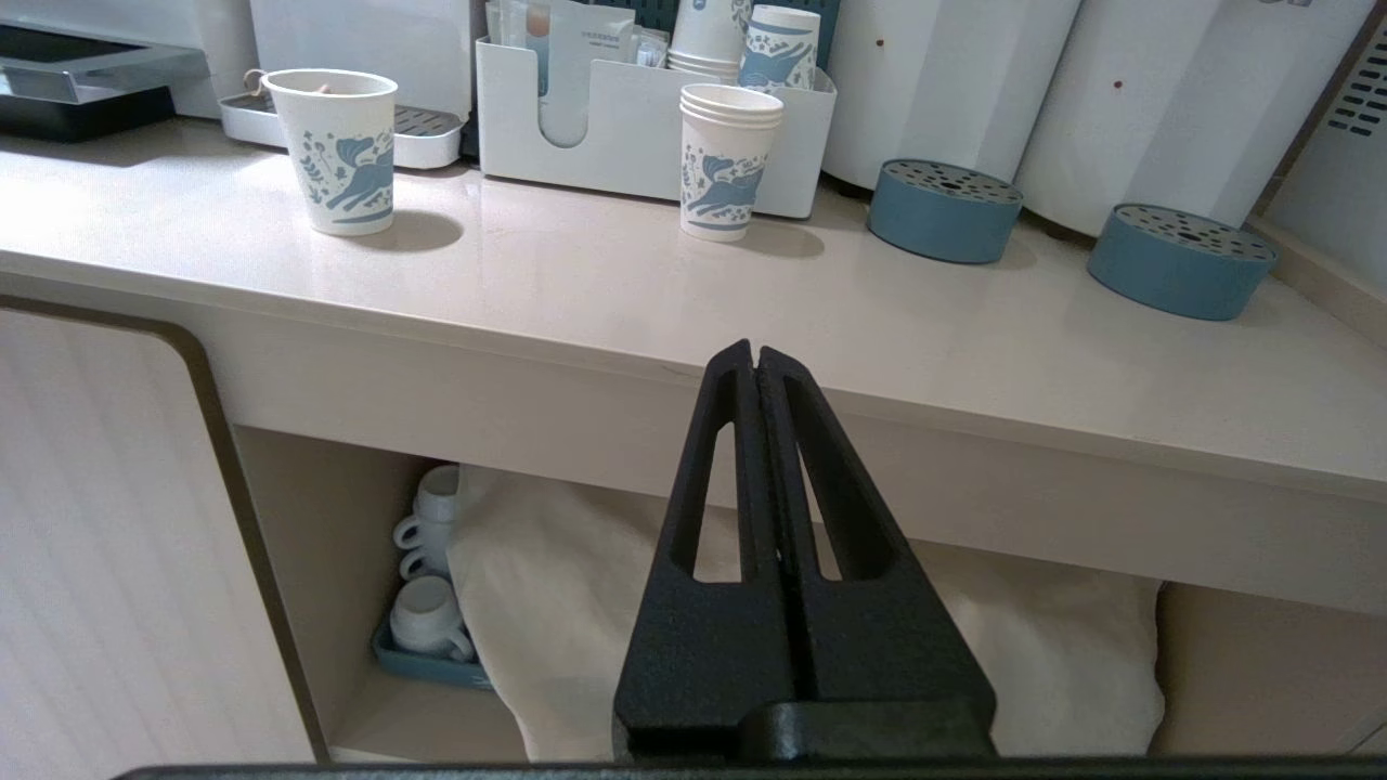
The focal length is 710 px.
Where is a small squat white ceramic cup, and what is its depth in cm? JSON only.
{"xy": [729, 128], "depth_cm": 48.9}
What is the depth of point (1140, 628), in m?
0.684
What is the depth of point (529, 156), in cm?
57.6
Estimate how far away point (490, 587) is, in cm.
68.2
